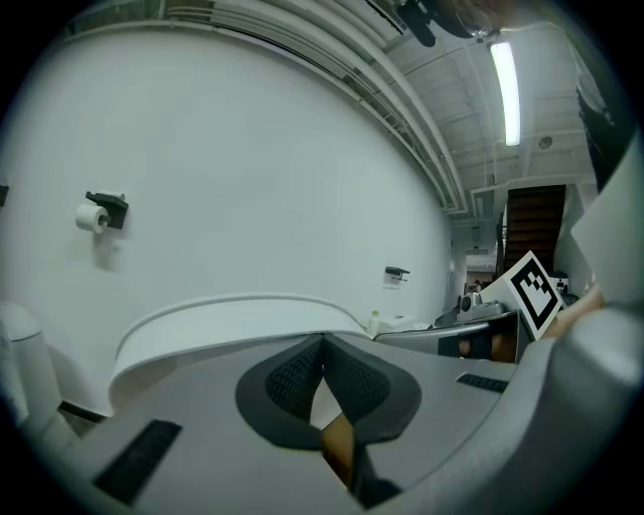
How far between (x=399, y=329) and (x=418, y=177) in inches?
78.61

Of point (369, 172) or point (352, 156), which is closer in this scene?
point (352, 156)

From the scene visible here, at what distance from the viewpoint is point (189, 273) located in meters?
0.47

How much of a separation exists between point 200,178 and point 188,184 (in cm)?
5.4

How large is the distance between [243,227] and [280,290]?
32.0 cm

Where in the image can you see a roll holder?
[102,214]

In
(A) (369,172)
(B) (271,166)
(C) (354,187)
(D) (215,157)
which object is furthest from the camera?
(A) (369,172)

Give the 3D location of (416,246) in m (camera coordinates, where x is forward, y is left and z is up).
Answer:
(1.571, -1.106, 0.129)

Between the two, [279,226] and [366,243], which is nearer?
[279,226]

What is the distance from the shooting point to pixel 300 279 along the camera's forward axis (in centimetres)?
74.2

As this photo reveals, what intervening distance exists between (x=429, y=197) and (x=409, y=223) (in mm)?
1073

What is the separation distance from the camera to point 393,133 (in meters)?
1.20

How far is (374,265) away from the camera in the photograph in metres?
1.09

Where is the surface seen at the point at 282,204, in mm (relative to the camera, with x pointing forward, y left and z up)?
(688, 175, 254)

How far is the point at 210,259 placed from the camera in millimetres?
516

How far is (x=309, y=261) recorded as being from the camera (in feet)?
2.53

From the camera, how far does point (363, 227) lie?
1.02 m

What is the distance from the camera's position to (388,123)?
1221mm
